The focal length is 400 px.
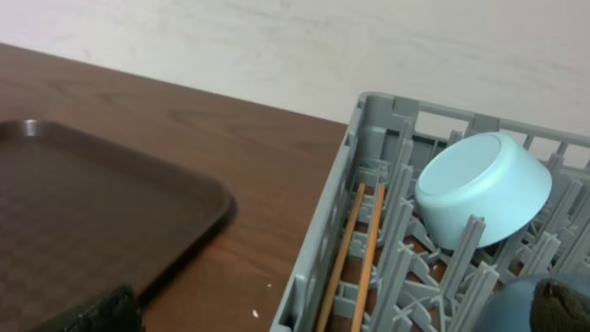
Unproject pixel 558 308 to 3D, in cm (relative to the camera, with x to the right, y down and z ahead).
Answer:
(5.4, 2.9, 7.5)

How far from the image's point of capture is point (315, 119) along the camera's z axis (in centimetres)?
62.2

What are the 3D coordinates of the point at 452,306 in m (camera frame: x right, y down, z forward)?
(0.122, 0.109, 0.297)

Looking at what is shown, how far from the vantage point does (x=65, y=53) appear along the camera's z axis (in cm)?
71.6

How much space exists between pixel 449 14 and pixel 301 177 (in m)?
0.290

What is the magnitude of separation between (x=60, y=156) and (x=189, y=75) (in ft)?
0.870

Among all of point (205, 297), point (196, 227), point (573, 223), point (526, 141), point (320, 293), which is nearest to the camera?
point (320, 293)

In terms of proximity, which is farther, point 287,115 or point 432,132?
point 287,115

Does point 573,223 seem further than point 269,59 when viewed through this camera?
No

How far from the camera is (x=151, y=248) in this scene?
1.126ft

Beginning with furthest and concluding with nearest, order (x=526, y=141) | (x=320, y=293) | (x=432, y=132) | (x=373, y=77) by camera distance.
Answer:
(x=373, y=77) > (x=432, y=132) > (x=526, y=141) > (x=320, y=293)

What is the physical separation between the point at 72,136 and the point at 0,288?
8.70 inches

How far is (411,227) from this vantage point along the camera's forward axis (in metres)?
0.383

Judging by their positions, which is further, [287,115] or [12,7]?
[12,7]

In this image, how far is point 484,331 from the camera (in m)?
0.204

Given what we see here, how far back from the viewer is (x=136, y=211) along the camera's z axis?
383 millimetres

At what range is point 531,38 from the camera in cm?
48.9

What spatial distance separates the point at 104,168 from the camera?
438 millimetres

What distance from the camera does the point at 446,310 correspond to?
0.971 feet

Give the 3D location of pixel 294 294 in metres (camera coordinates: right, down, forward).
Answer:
(0.000, 0.064, 0.198)

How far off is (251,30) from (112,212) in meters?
0.344

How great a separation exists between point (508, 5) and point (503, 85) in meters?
0.102

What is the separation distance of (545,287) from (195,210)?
34.7 cm
